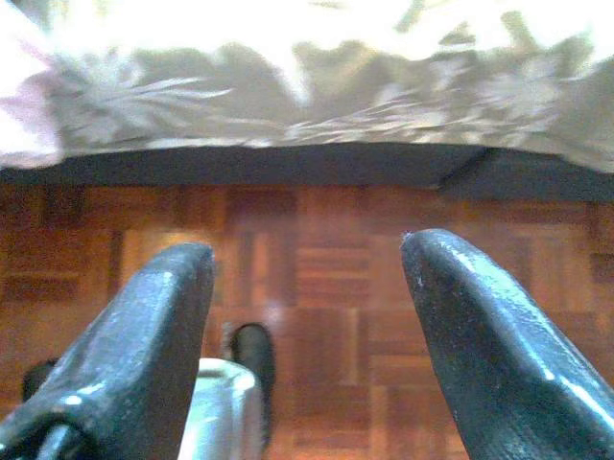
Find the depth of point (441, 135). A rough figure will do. 45 centimetres
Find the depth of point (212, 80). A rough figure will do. 35 centimetres
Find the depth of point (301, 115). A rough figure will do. 40 centimetres
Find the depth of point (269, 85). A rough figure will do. 35 centimetres
